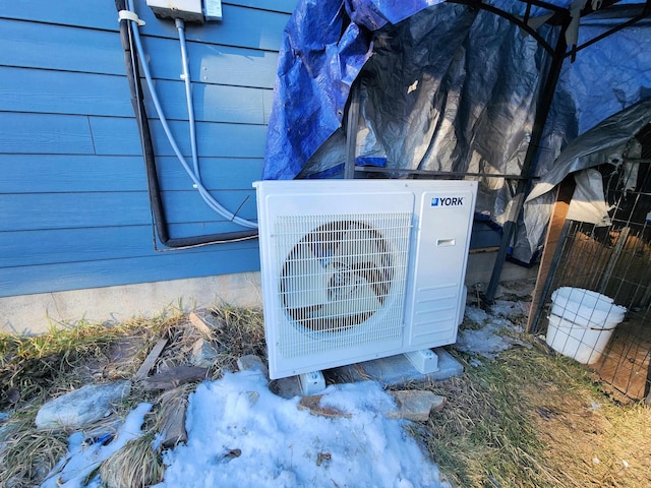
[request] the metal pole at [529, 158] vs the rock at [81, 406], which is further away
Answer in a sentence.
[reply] Seen from the camera, of the metal pole at [529, 158] and the rock at [81, 406] the further one is the metal pole.
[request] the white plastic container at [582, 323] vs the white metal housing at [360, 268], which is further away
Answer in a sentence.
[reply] Seen from the camera, of the white plastic container at [582, 323] and the white metal housing at [360, 268] the further one is the white plastic container.
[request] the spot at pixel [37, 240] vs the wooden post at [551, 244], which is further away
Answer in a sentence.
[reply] Seen from the camera, of the spot at pixel [37, 240] and the wooden post at [551, 244] the further one is the wooden post at [551, 244].
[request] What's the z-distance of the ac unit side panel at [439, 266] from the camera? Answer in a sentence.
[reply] The ac unit side panel at [439, 266] lies at roughly 1405 mm from the camera.
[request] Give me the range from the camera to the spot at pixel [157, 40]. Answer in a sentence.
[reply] In this image, the depth of the spot at pixel [157, 40] is roughly 1494 mm.
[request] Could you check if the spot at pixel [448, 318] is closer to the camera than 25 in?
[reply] no
